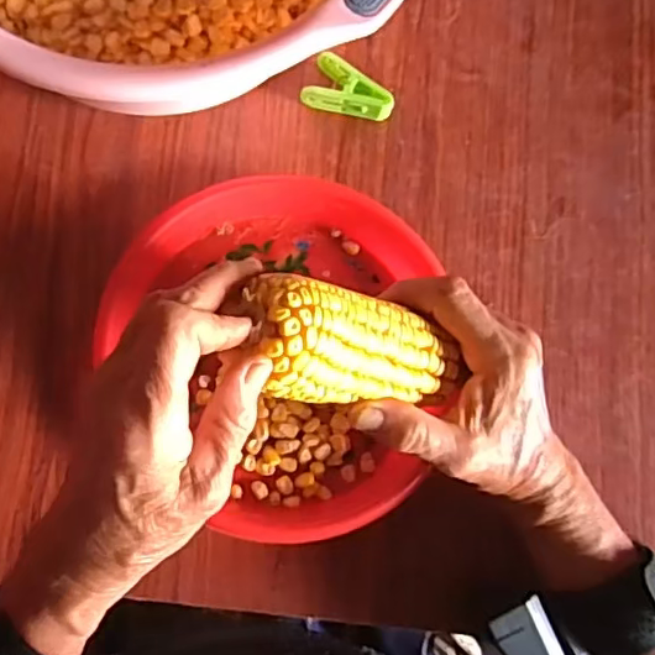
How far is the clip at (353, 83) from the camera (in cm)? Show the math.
Endpoints: (316, 63), (395, 102)
Actual size ≈ 5.7 cm
Apparent size = √((395 - 316)² + (102 - 63)²) = 88 px
Focal length ≈ 710 px
Depth = focal length · actual size / apparent size = 710 · 5.7 / 88 = 46.0 cm
